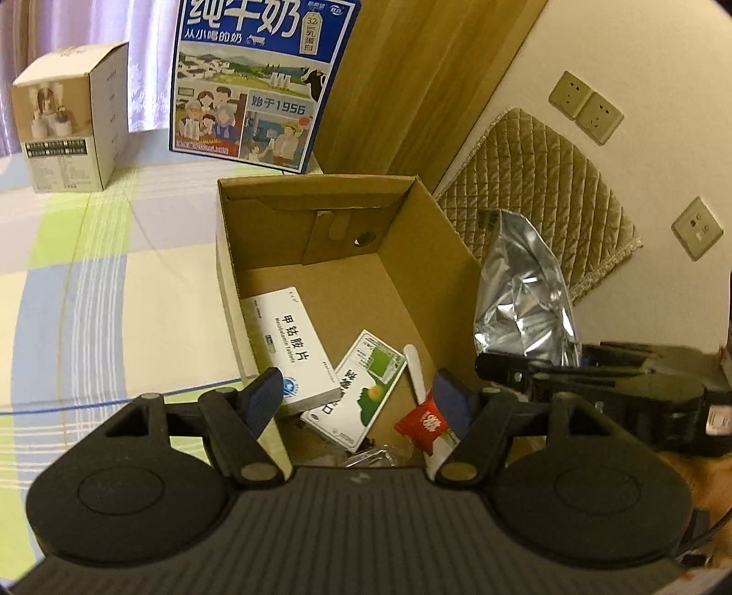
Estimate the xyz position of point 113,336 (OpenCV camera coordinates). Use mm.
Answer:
(-246, 40, 274)

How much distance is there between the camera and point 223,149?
452 mm

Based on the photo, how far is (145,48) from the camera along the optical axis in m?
0.797

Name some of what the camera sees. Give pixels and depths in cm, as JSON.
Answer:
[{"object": "white medicine carton", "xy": [293, 347], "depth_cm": 28.9}, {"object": "green-and-white carton", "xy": [361, 389], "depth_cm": 30.4}, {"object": "red sachet", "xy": [422, 423], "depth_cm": 30.5}]

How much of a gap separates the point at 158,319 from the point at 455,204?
0.693 meters

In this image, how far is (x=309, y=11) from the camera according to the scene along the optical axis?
0.297 m

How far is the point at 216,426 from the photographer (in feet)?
0.252

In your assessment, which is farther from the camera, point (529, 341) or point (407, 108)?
point (407, 108)

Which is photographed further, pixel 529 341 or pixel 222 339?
pixel 222 339

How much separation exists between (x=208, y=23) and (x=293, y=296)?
35.9 cm

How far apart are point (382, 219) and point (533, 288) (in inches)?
9.63

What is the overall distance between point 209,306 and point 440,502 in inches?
13.02

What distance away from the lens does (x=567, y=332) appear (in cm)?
16.3

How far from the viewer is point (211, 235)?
0.384m

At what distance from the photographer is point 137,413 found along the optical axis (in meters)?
0.077

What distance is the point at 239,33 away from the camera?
0.309 metres

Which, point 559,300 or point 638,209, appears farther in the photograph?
point 638,209

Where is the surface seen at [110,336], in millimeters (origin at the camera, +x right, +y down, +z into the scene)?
(-249, 41, 273)
